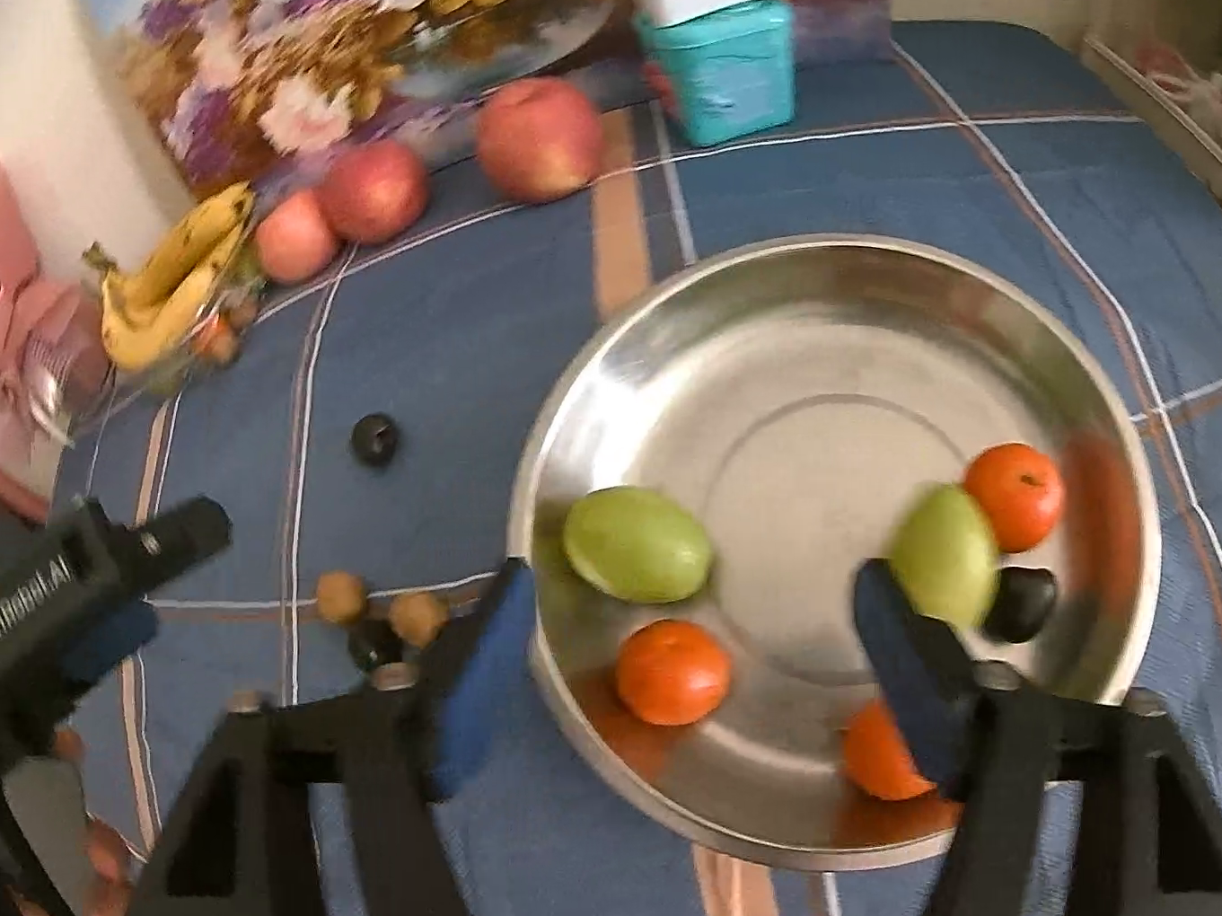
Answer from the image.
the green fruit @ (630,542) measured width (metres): 0.051
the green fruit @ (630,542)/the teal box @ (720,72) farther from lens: teal box
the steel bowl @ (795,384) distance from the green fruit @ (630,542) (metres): 0.096
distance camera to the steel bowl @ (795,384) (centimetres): 22.3
